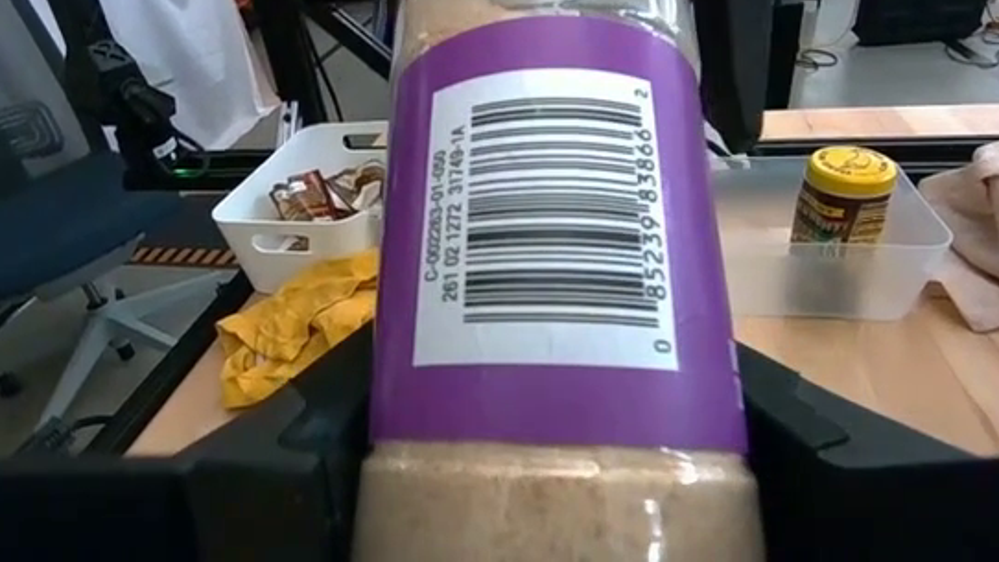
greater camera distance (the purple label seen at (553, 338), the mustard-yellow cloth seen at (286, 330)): The mustard-yellow cloth.
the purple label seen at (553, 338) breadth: 4 centimetres.
